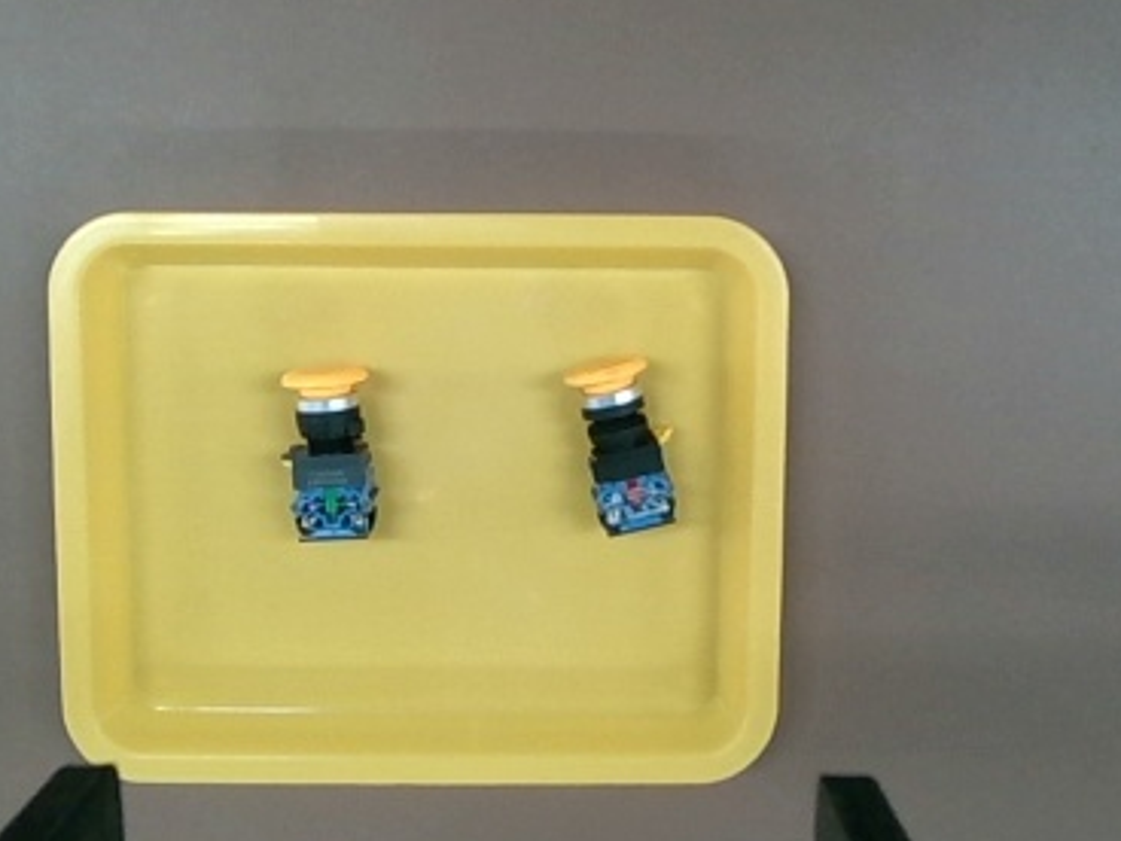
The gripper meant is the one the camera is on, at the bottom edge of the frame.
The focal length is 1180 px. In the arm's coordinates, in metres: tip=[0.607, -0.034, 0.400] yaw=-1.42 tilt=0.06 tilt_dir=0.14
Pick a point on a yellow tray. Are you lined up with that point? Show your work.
Yellow tray: at (495, 641)
Where the gripper would land: (528, 450)
Offset right in the image ≈ -0.018 m
Offset up in the image ≈ -0.094 m
Image right, in the arm's axes = (cos(yaw), sin(yaw)) = (cos(-1.42), sin(-1.42)) = (0.150, -0.989)
Image up, in the arm's axes = (-sin(yaw), cos(yaw)) = (0.989, 0.150)
Move = offset right × image right + offset up × image up = -0.018 × (0.150, -0.989) + (-0.094) × (0.989, 0.150) = (-0.096, 0.004) m
Goal = tip + move = (0.607, -0.034) + (-0.096, 0.004) = (0.511, -0.030) m
Length of the move = √((-0.096)² + 0.004²) = 0.096 m
Lined up (within 0.02 m)? 0.096 ≥ 0.02, so no
